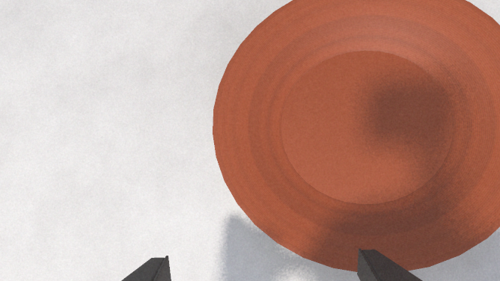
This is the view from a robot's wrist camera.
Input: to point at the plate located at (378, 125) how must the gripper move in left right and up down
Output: 2.6 inches right, 1.7 inches up
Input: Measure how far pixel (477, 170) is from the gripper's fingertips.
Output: 4.8 inches
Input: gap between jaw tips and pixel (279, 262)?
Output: 2.4 inches
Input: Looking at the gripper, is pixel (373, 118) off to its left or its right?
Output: Right
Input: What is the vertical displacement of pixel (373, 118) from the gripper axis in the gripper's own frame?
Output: 1.8 inches up
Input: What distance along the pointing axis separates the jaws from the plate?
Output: 3.2 inches
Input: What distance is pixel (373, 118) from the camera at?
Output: 8.1 inches
